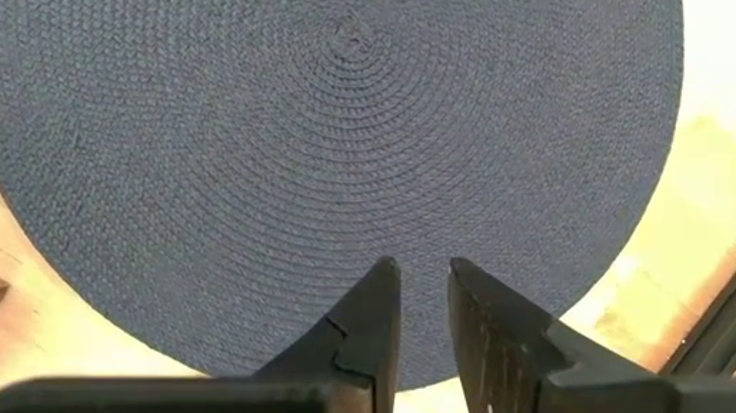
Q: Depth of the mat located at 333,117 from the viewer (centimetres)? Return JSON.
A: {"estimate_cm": 24.3}
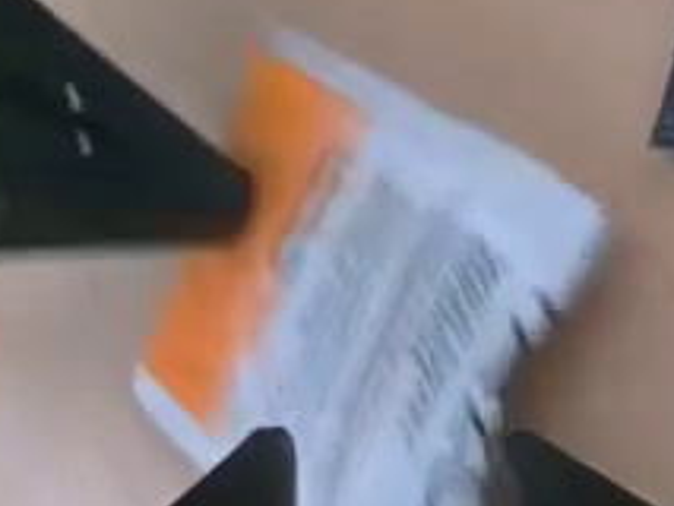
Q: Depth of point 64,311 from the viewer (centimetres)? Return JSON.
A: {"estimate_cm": 18.9}
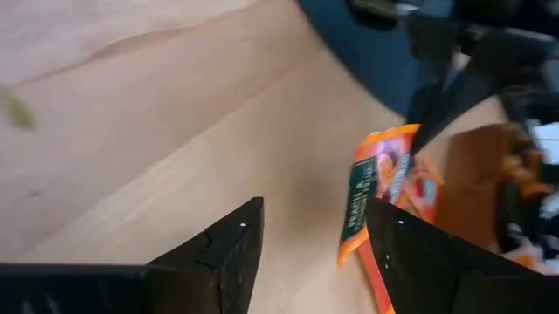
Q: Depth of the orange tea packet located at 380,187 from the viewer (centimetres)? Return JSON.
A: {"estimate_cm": 13.7}
